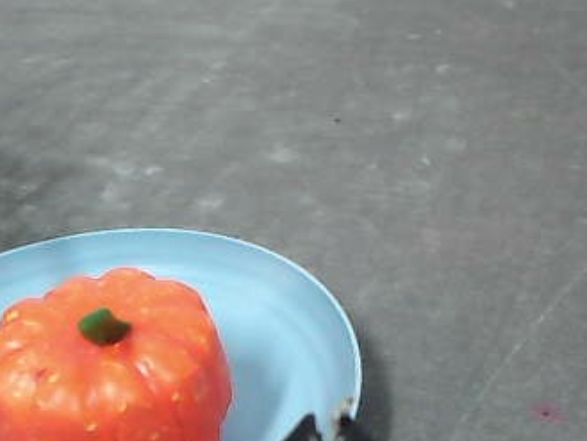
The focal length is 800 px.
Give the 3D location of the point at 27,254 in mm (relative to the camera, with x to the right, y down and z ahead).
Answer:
(-116, 15, 358)

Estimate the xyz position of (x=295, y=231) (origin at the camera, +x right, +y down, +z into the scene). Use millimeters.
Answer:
(1, 5, 404)

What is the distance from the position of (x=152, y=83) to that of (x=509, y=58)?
0.255 m

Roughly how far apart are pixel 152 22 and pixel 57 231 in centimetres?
33.4

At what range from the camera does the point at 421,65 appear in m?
0.582

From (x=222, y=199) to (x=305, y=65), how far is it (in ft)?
0.645

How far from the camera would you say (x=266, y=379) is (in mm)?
308

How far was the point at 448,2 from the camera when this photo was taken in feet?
2.288

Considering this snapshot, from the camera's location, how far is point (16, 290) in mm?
352

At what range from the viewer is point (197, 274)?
356mm

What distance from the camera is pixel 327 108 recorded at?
20.82 inches

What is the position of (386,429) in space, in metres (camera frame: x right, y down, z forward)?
(0.033, 0.075, 0.284)

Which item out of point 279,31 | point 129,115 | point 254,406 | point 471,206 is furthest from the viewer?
point 279,31

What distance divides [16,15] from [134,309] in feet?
1.855

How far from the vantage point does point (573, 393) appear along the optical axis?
0.292 m

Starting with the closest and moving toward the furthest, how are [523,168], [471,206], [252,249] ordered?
1. [252,249]
2. [471,206]
3. [523,168]

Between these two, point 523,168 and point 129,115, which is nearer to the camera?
point 523,168

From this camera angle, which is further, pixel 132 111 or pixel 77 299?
pixel 132 111

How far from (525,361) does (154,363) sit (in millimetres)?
149

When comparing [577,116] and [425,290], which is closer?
[425,290]

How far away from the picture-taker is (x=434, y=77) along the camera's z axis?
0.560m

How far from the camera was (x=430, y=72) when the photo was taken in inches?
22.33

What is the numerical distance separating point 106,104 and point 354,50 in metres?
0.187
